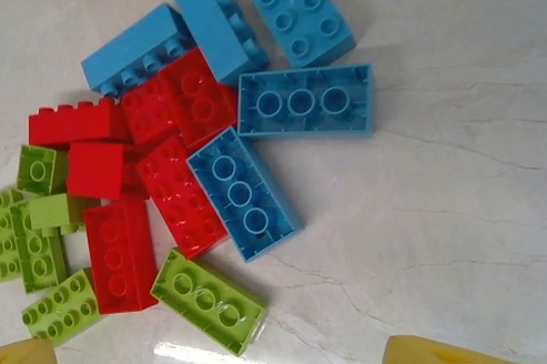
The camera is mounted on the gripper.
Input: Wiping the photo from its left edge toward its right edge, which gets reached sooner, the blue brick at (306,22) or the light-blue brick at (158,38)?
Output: The light-blue brick.
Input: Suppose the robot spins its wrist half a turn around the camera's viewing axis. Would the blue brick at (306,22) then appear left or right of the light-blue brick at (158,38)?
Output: Left.
